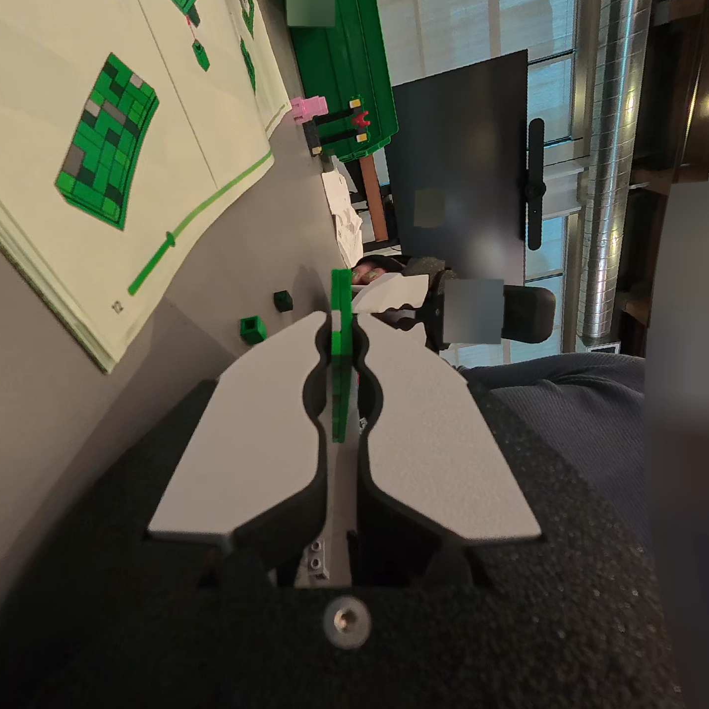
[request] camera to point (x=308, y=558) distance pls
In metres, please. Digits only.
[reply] 0.20
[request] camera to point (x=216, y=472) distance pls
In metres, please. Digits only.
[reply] 0.07
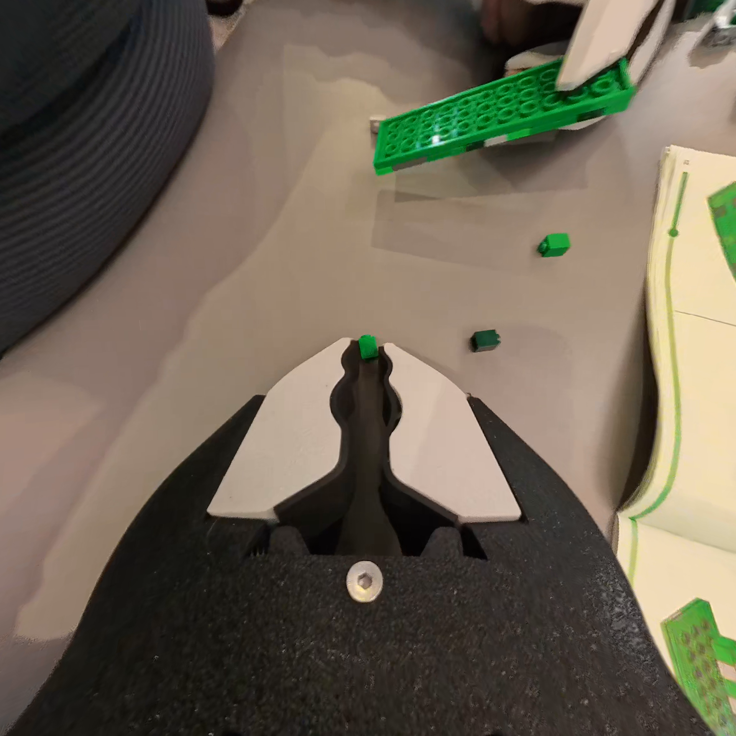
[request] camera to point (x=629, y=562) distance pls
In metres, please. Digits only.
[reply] 0.12
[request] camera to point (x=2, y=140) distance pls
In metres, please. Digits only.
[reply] 0.12
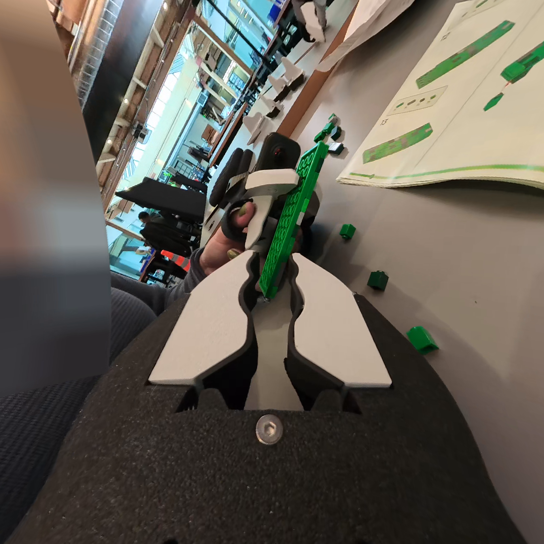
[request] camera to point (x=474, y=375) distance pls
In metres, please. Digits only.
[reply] 0.09
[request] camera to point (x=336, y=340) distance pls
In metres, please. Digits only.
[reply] 0.07
